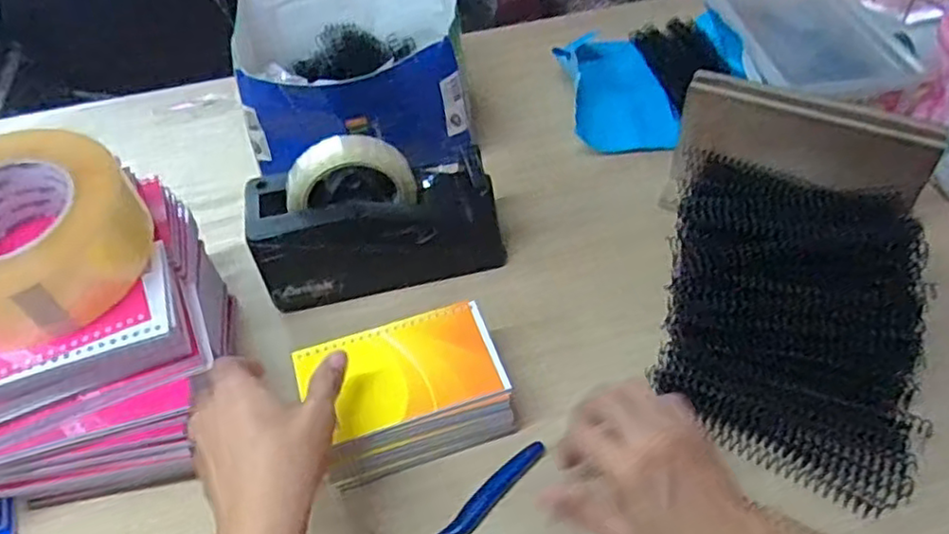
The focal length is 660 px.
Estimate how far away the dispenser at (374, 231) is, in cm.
56.7
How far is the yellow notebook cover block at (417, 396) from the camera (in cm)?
48.4
